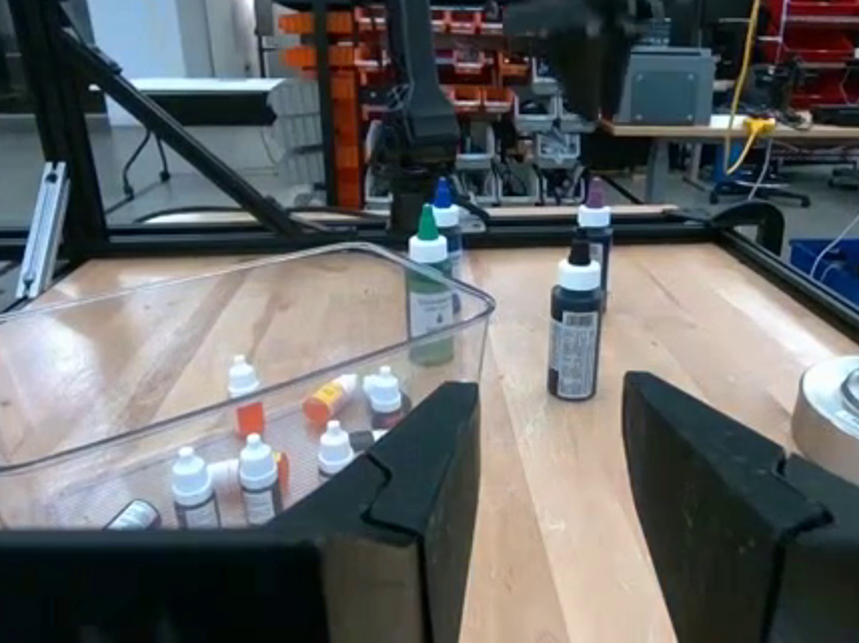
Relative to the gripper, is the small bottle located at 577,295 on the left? No
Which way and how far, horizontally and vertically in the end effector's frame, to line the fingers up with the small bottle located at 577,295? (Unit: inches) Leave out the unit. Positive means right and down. [1.8, 3.8]
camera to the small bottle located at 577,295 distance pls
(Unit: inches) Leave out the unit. 16.3
